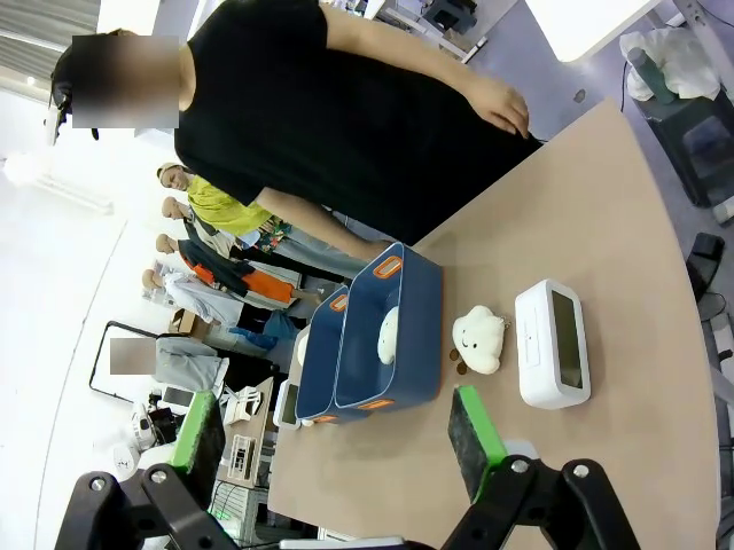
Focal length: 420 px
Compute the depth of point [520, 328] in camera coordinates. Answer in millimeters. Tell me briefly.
Point [520, 328] sits 445 mm from the camera.
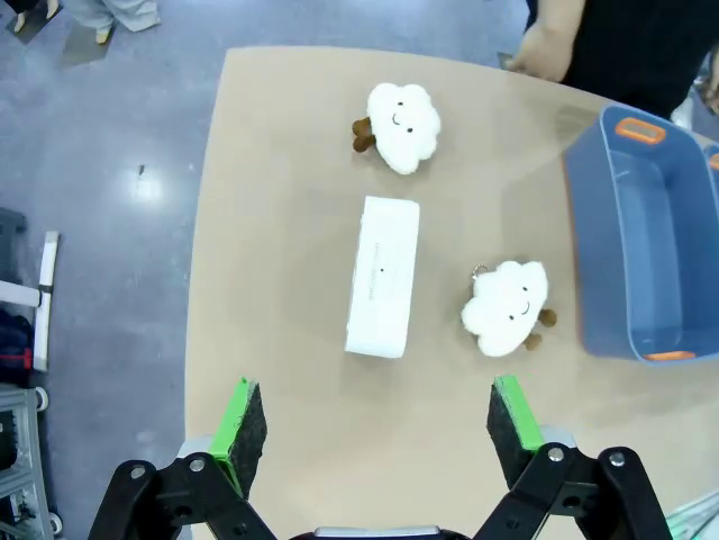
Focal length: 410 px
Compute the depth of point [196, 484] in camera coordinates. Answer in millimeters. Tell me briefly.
Point [196, 484] sits 84 mm from the camera.
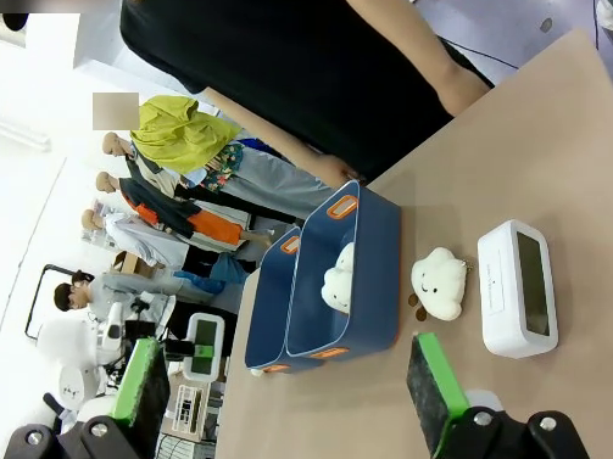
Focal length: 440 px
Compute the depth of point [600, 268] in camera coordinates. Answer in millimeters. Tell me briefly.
Point [600, 268] sits 377 mm from the camera.
